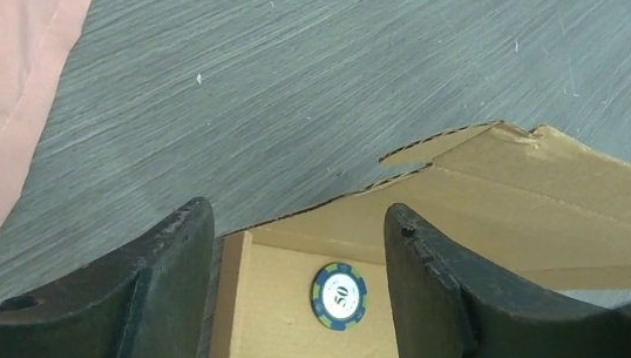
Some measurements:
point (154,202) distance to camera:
0.271m
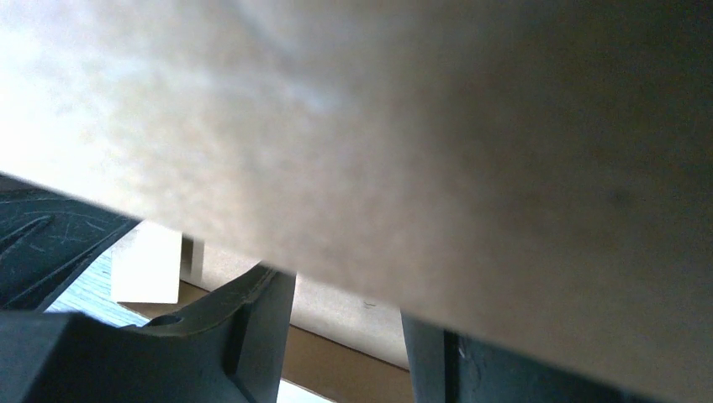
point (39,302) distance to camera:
0.125m
